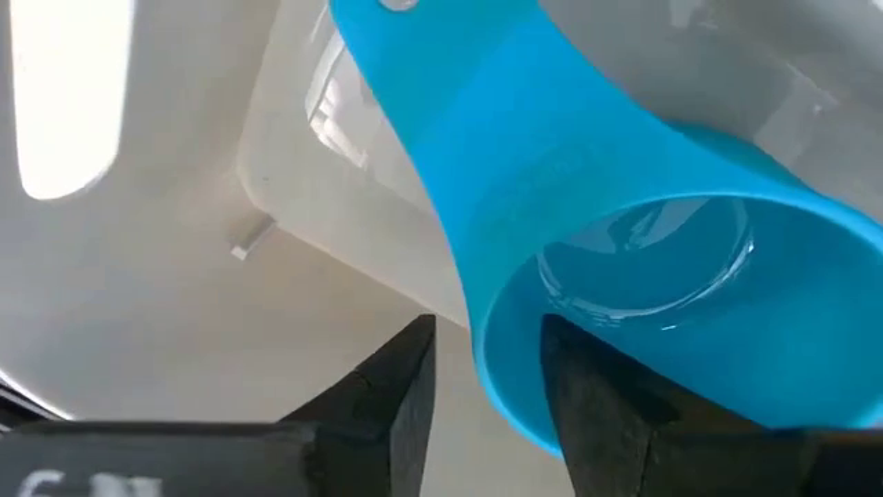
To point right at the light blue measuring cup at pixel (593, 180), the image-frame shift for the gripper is up.
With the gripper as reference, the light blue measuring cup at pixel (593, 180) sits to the right.
